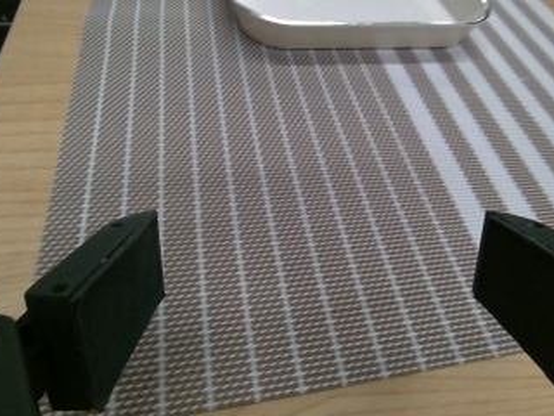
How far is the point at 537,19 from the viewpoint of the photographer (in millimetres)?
250

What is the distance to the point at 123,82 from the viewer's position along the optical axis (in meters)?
0.170

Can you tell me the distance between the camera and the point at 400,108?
18.1cm

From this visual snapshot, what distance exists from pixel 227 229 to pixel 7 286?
0.226 ft

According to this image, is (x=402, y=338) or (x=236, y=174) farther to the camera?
(x=236, y=174)

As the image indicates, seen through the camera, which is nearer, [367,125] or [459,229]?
[459,229]

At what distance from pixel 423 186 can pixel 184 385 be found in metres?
0.115

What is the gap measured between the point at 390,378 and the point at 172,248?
8.0cm

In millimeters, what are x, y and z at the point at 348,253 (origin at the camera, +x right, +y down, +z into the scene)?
(25, 16, 133)

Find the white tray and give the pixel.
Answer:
(357, 21)

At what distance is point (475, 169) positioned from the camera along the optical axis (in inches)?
6.40

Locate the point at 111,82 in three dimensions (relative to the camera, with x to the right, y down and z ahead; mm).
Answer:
(-74, -56, 169)

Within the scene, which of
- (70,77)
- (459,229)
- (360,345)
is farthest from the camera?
(70,77)

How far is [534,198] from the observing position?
157 millimetres

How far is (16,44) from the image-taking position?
178 millimetres

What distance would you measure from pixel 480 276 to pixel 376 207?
0.201 feet

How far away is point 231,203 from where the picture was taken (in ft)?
0.457

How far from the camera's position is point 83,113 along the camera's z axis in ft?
0.516
